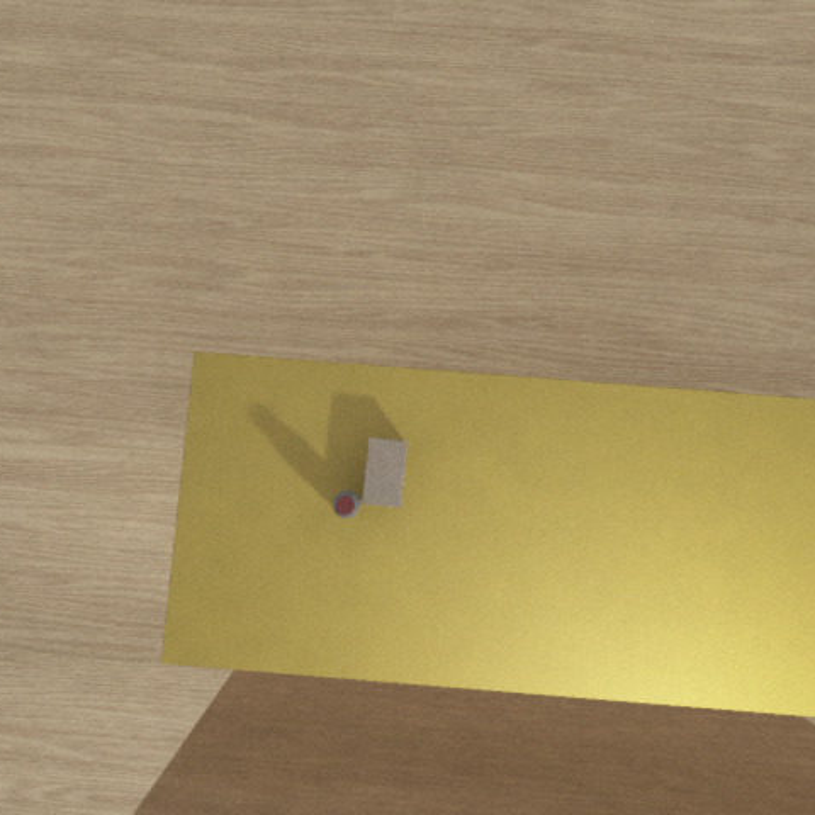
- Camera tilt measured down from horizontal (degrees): 83°
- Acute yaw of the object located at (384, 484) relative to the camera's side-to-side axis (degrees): 84°
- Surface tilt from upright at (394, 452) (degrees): 90°
